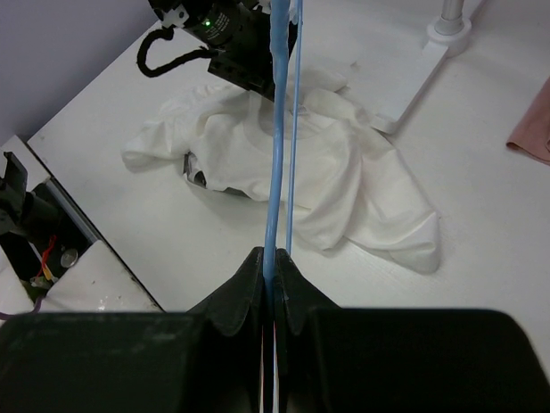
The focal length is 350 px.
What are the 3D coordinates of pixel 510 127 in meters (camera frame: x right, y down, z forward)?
(0.277, -0.094, 0.414)

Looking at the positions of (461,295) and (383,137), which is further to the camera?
(383,137)

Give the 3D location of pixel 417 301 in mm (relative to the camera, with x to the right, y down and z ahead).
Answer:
(145, 97, 357)

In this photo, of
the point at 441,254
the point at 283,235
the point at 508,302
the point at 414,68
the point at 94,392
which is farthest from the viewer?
the point at 414,68

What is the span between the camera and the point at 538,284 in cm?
33.4

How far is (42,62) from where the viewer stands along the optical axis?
66.7 cm

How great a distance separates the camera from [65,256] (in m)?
0.51

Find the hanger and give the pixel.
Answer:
(277, 149)

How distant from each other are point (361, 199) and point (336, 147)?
2.82 inches

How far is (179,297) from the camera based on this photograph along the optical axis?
17.11 inches

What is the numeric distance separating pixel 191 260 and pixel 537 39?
0.53 m

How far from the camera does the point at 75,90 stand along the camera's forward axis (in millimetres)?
736

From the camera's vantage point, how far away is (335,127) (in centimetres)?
39.7

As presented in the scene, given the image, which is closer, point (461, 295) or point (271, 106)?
point (461, 295)

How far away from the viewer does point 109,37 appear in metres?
0.73

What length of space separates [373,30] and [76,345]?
0.62 metres

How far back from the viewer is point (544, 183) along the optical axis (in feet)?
1.23

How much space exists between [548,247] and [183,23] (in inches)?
16.26
